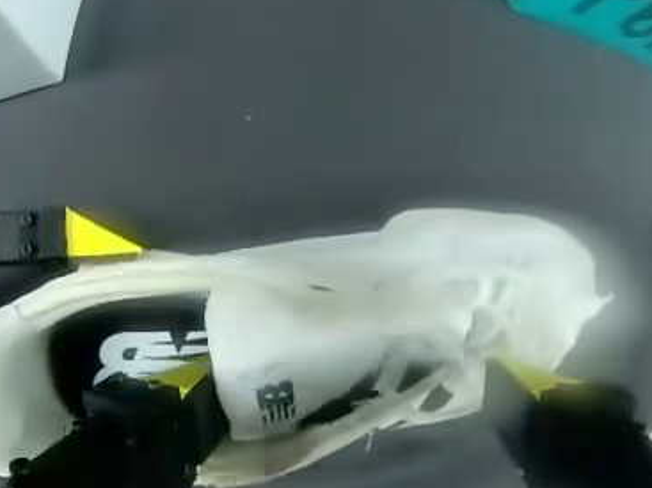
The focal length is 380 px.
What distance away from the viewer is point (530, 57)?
0.23m

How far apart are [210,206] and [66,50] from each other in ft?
0.47

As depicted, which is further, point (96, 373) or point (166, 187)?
point (166, 187)

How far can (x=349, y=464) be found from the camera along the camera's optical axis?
0.19 meters

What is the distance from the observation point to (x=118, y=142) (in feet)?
0.58

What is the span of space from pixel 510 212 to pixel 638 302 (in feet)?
0.56

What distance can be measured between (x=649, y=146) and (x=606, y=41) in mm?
111

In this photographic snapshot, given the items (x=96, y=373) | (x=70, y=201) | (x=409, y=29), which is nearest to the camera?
(x=96, y=373)

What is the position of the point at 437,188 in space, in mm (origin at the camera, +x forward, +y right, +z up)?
(207, 64, 31)

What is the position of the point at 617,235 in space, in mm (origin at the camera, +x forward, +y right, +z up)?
(234, 232, 4)

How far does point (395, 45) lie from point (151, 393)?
222 mm

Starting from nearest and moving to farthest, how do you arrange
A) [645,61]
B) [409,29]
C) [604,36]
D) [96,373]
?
1. [96,373]
2. [409,29]
3. [604,36]
4. [645,61]

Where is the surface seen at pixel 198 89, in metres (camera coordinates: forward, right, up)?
(0.186, -0.072, 0.083)

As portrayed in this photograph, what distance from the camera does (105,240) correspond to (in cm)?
14.2

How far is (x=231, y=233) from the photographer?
187 millimetres

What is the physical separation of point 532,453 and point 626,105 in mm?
340

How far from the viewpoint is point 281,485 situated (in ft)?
0.61

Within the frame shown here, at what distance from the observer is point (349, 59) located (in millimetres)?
202

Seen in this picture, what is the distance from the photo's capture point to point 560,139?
22.7cm

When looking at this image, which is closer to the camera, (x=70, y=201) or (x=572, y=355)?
(x=70, y=201)

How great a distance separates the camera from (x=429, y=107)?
0.686 ft

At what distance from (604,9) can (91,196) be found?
38.8 cm

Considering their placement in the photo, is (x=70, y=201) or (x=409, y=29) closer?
(x=70, y=201)
